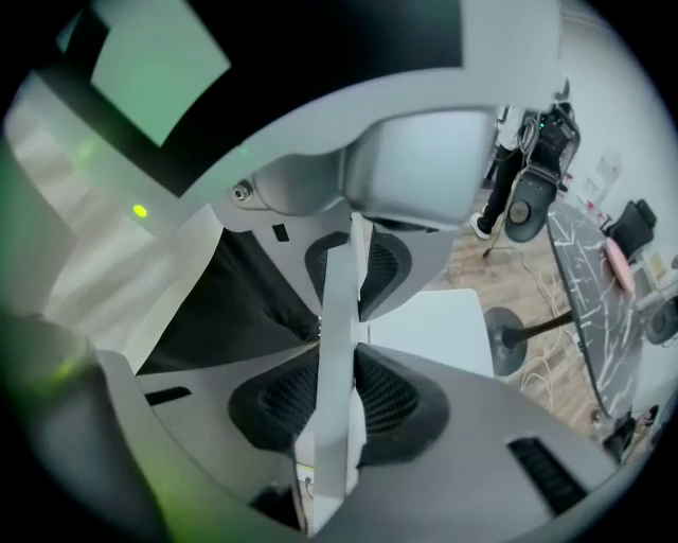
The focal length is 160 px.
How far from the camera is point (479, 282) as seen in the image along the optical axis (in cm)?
89.0

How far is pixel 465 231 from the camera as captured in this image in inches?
43.68

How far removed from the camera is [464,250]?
1029 millimetres

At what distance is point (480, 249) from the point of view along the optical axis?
3.323ft

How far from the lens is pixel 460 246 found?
1052mm
